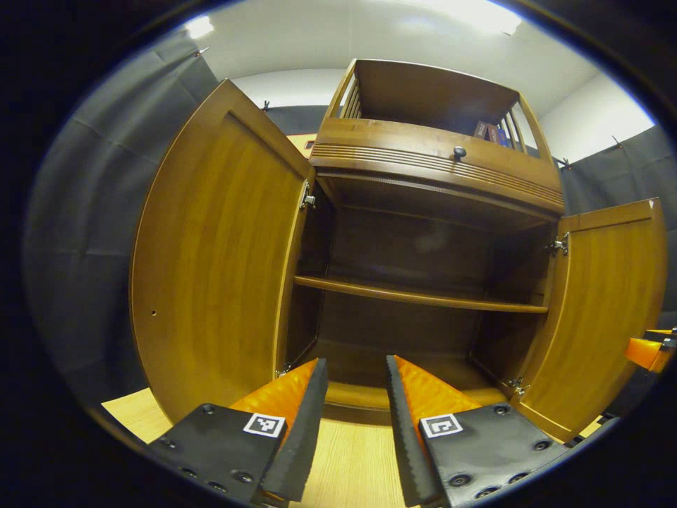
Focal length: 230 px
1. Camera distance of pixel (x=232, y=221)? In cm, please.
22.8 centimetres
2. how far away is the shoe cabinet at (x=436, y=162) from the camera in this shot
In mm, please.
363 millimetres
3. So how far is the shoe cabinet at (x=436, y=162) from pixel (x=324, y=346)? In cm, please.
67.8 centimetres
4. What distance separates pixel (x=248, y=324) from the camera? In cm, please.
28.3 centimetres
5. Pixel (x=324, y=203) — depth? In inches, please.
21.0 inches
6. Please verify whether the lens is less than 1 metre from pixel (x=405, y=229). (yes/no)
yes
